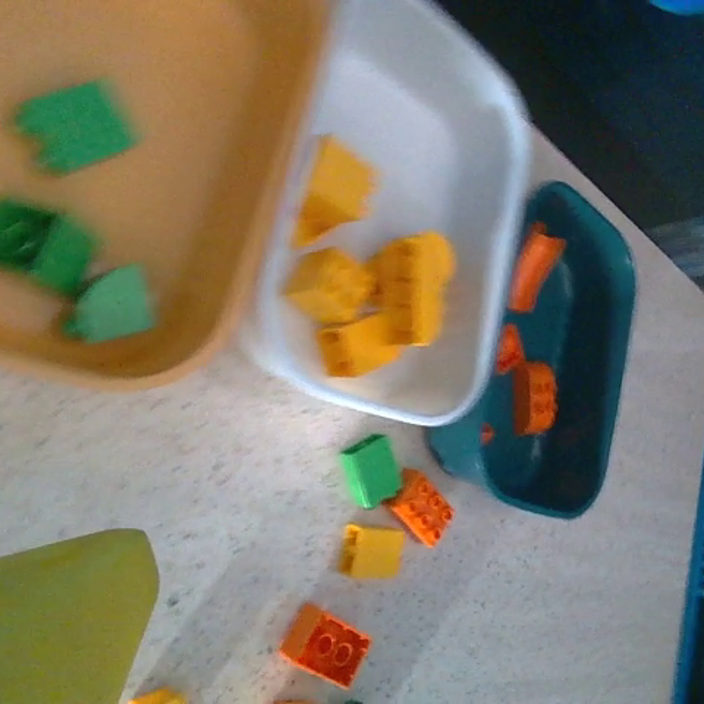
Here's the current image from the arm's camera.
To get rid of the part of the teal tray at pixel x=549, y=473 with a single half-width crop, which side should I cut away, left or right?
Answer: Right.
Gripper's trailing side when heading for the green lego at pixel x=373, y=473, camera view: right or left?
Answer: Right.
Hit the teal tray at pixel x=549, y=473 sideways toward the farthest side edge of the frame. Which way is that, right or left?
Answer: Left.
